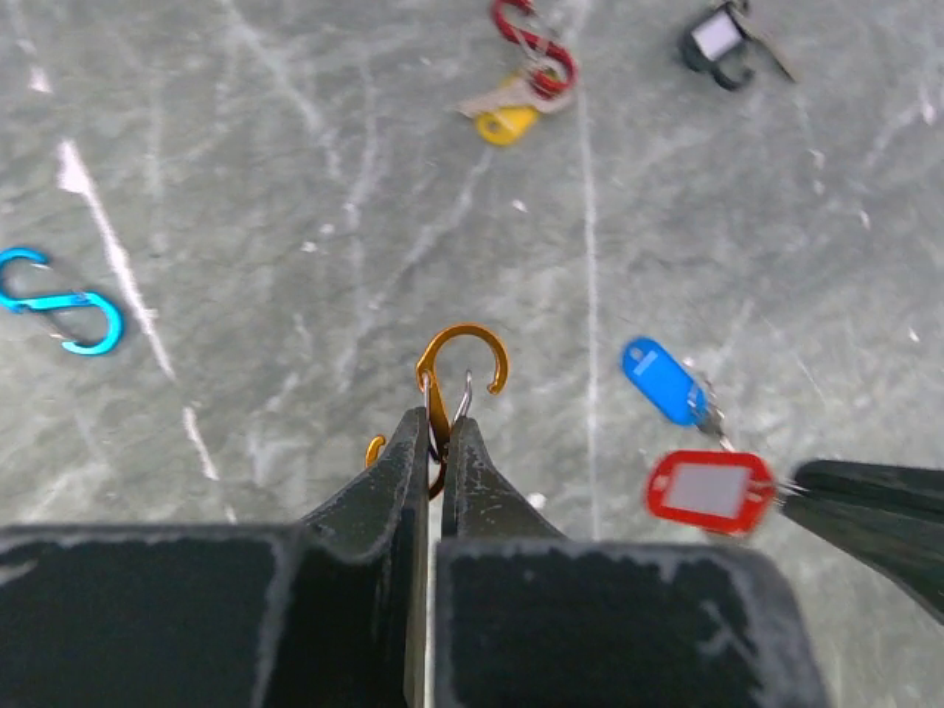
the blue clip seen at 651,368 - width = 1 inch
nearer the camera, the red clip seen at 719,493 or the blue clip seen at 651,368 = The red clip
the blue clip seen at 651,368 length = 2 inches
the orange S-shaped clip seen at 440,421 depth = 5 inches
